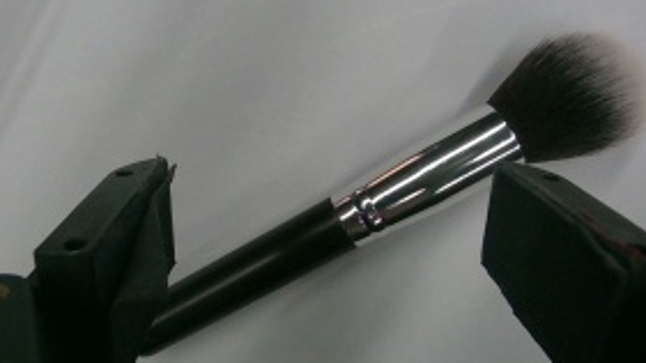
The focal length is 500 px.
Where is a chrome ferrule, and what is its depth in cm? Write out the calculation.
Location: (410, 191)
Opposite edges: (345, 231), (509, 129)
Apparent size = √((509 - 345)² + (231 - 129)²) = 193 px
Actual size ≈ 5.2 cm
Depth = focal length × actual size / apparent size = 500 × 5.2 / 193 = 13.5 cm
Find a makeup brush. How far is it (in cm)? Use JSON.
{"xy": [562, 109], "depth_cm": 13.3}
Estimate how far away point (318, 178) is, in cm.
15.6
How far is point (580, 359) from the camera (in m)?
0.07
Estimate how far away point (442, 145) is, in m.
0.14
